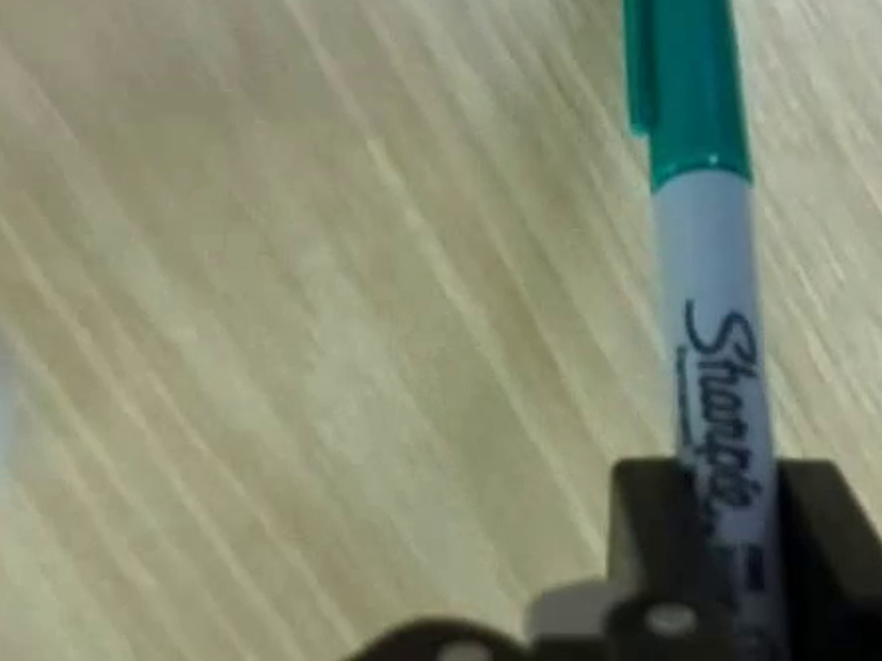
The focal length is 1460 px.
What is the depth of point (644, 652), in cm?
12.3
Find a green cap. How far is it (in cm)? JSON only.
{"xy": [679, 38], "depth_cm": 18.6}
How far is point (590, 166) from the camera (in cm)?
22.8
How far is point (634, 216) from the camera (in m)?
0.23
